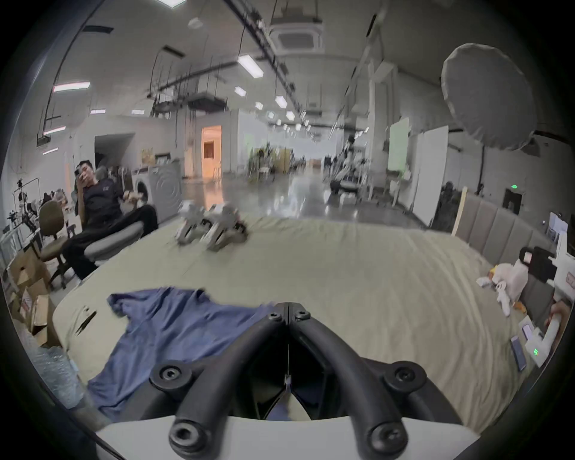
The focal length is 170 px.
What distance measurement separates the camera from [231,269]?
0.545m

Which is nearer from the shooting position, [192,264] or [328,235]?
[192,264]

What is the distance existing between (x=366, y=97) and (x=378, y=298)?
743.1 centimetres

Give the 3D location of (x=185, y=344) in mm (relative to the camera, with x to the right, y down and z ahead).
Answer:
(-225, 251, 271)

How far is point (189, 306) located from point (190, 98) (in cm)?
726.2

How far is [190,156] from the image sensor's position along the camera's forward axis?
19.988ft

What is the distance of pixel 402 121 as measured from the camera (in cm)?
272.1

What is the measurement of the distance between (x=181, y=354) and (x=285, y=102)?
8.021 m

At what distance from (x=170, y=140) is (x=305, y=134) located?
19.028 ft

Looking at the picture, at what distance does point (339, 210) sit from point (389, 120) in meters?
4.365

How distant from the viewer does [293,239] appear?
0.768 m

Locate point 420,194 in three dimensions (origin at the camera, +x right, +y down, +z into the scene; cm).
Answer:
(256.7, -70.2, 259.5)

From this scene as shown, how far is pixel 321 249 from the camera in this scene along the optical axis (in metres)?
0.695

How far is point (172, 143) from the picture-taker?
5551mm

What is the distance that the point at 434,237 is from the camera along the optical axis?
83.6 centimetres

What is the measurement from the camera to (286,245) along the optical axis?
717mm

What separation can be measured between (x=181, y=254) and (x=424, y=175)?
3693mm

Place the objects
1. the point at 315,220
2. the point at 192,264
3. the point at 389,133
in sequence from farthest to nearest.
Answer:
the point at 389,133 → the point at 315,220 → the point at 192,264

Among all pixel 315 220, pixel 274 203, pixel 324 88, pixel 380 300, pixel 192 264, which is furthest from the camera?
pixel 324 88

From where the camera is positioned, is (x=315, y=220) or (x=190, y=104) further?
(x=190, y=104)

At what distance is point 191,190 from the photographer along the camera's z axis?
4.434m

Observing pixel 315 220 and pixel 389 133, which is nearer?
pixel 315 220

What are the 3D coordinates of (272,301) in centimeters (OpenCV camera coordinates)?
(-4.1, 19.0, 42.6)
